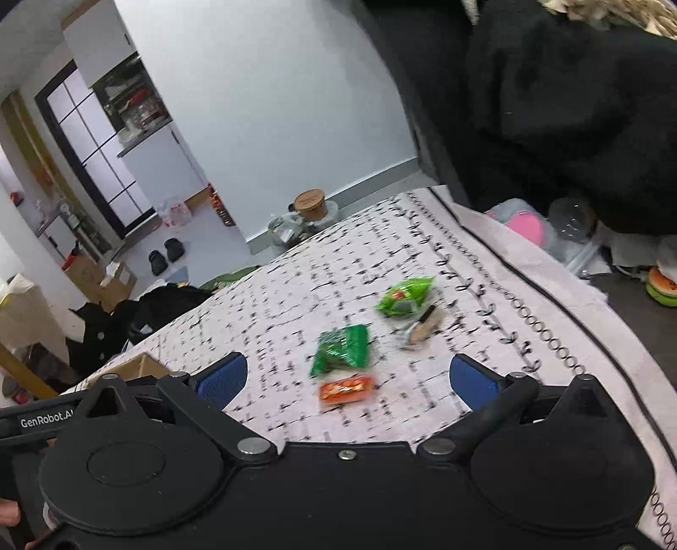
1. Farther one, the counter seen at (x=529, y=296) or the surface at (x=89, y=220)?
The surface at (x=89, y=220).
2. So how far away from us is the surface at (x=436, y=102) in this picture? Roughly is fine.
~309 millimetres.
3. Checking: how far is the orange packet seen at (x=346, y=388) from my camera right now? Roughly is fine.
~270 millimetres.
4. Which has more distance from the camera: the surface at (x=475, y=336) or the surface at (x=389, y=110)?
The surface at (x=389, y=110).
5. Which is closer to where the photo was taken from, the surface at (x=136, y=77) or the surface at (x=464, y=51)?
The surface at (x=464, y=51).
6. Checking: how far is the surface at (x=137, y=316) from my camera right now? Roughly is fine.
~1013 millimetres.
